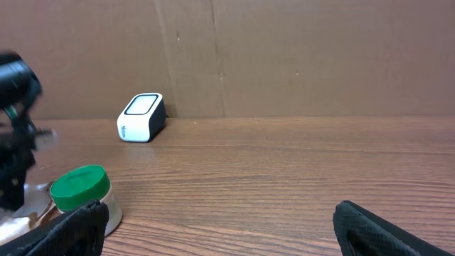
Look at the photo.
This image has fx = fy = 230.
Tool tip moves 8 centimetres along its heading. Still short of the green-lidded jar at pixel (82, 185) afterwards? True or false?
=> True
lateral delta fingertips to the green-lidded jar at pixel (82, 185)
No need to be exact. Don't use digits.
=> Left by eighteen centimetres
